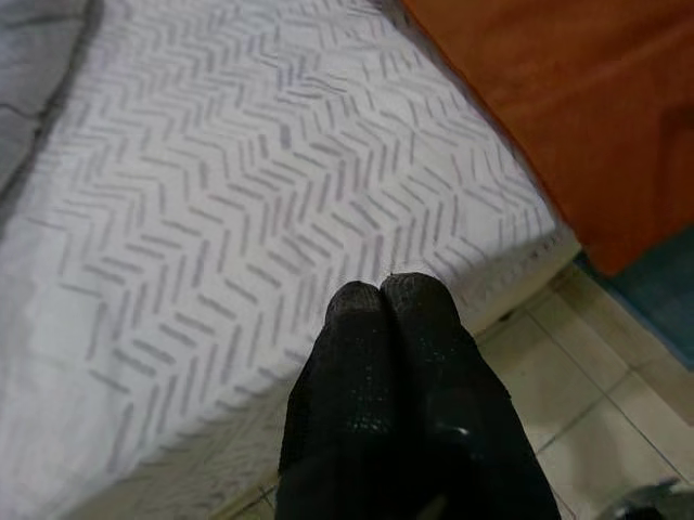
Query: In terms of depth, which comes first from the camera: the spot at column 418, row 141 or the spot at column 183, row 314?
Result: The spot at column 183, row 314
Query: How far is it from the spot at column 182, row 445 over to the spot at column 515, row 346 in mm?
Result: Roughly 665 millimetres
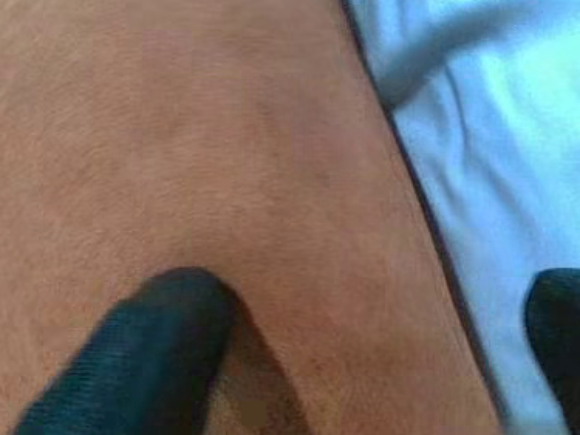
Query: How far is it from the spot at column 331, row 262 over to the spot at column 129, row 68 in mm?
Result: Roughly 56 millimetres
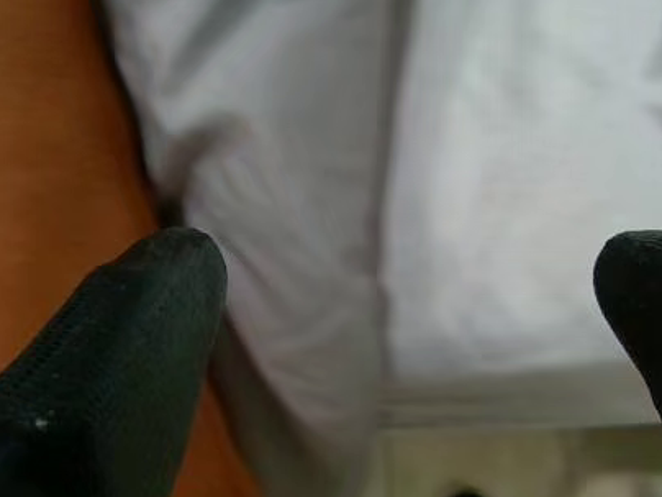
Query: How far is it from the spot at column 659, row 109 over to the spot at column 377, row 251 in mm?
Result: Roughly 100 millimetres
